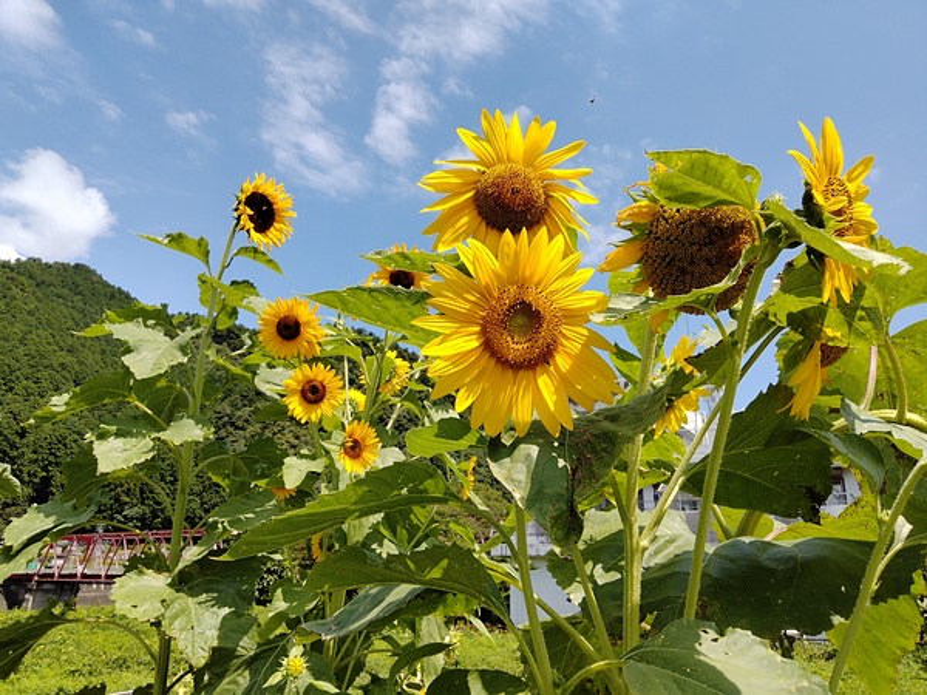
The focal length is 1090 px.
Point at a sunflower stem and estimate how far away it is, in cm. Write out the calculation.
Location: (723, 425)
Edges: (686, 617), (764, 246)
Apparent span = sqrt((764 - 686)**2 + (617 - 246)**2) = 379 px
Real span ~ 40.1 cm
Distance = focal length * real span / apparent span = 1090 * 40.1 / 379 = 115.3 cm
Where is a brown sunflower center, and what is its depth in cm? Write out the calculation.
Location: (697, 250)
Edges: (643, 266), (756, 233)
Apparent span = sqrt((756 - 643)**2 + (266 - 233)**2) = 118 px
Real span ~ 12.8 cm
Distance = focal length * real span / apparent span = 1090 * 12.8 / 118 = 118.2 cm
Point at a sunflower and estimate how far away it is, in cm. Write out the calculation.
Location: (518, 334)
Edges: (475, 240), (556, 433)
Apparent span = sqrt((556 - 475)**2 + (433 - 240)**2) = 209 px
Real span ~ 22.5 cm
Distance = focal length * real span / apparent span = 1090 * 22.5 / 209 = 117.3 cm
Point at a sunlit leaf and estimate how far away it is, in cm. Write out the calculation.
Location: (382, 308)
Edges: (308, 295), (434, 334)
Apparent span = sqrt((434 - 308)**2 + (334 - 295)**2) = 132 px
Real span ~ 15.0 cm
Distance = focal length * real span / apparent span = 1090 * 15.0 / 132 = 123.9 cm
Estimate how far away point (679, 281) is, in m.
1.19
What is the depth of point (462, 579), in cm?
130.8
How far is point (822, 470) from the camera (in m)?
1.34
